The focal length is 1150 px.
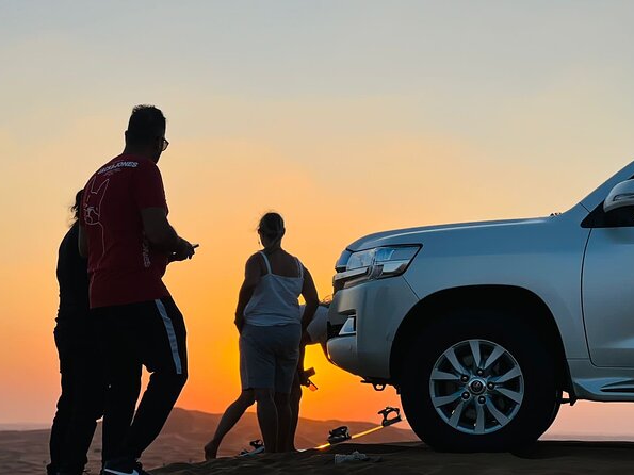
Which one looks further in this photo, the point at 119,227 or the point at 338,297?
the point at 338,297

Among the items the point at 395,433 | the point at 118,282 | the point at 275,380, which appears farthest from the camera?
the point at 395,433

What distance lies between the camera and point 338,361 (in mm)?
7233

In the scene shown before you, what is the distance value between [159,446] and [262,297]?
64.8ft

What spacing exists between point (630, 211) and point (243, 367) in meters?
3.30

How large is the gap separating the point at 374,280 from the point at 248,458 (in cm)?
157

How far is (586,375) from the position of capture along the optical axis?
259 inches

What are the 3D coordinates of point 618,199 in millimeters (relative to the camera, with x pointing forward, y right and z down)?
(6261, 1650, -207)

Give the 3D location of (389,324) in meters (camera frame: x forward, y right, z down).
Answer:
(6.91, 0.44, 0.52)

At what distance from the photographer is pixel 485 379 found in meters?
6.61

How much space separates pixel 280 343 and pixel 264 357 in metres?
0.16

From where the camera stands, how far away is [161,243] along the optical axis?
587 cm

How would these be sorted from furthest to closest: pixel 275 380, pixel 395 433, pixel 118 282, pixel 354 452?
pixel 395 433
pixel 275 380
pixel 354 452
pixel 118 282

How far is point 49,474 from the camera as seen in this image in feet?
22.5

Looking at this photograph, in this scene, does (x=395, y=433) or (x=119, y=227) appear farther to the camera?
(x=395, y=433)

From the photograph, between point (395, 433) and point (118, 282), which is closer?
point (118, 282)

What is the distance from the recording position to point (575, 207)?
6774mm

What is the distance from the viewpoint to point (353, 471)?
6557 millimetres

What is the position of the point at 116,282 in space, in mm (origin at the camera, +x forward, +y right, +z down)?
(5892, -1026, 232)

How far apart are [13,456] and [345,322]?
47.1 ft

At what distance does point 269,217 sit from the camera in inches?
337

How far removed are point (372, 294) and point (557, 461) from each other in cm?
147

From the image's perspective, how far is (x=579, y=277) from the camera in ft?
21.5
